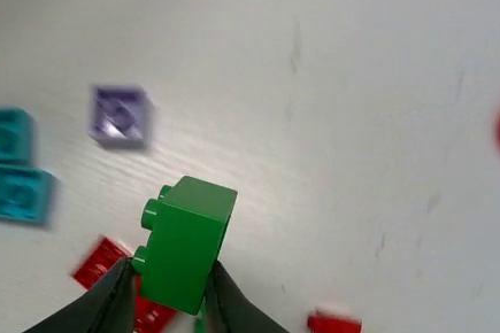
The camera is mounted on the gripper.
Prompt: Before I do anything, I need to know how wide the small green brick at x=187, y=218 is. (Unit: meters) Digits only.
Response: 0.020

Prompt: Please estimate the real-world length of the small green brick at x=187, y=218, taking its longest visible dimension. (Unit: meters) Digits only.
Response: 0.044

